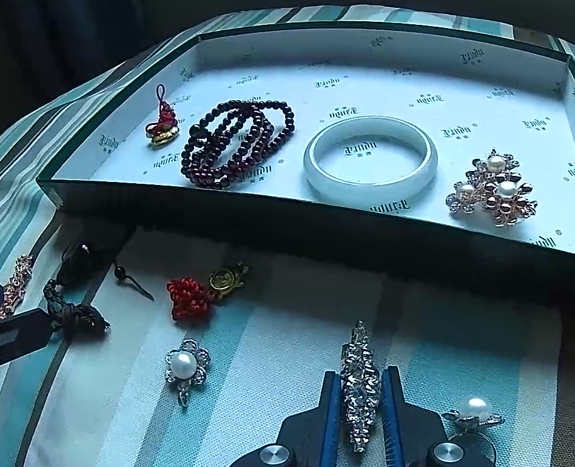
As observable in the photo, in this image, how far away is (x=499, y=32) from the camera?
351 millimetres

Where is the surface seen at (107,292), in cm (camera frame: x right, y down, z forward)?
(-9.6, 2.7, 17.8)

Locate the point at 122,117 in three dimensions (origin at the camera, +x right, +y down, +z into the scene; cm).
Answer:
(-13.7, -9.6, 27.3)

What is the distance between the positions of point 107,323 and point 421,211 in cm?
15.8

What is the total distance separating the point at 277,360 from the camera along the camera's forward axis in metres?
0.134

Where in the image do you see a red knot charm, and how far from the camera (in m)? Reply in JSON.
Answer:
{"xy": [191, 297], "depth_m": 0.150}

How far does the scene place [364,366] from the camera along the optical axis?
0.392ft

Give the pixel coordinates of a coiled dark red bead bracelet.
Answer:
[235,144]

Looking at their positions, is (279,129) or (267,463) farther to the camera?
(279,129)

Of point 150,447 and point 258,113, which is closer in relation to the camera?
point 150,447

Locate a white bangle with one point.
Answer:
(370, 161)

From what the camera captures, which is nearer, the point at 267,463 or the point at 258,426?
the point at 267,463

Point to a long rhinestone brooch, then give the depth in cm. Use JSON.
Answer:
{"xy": [360, 369], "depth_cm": 11.9}

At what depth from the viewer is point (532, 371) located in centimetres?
10.6

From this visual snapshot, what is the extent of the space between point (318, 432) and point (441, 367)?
5.8 cm

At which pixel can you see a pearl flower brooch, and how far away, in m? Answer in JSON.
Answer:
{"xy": [186, 366], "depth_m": 0.134}

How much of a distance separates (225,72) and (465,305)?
0.952 feet

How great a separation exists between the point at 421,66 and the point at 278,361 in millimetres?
248

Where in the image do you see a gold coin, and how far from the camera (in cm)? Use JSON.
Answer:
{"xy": [163, 124], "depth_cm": 25.1}

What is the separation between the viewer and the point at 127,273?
183 mm

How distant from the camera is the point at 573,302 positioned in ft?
0.360

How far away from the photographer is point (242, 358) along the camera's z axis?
13.8 cm

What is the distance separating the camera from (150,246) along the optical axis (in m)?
0.191
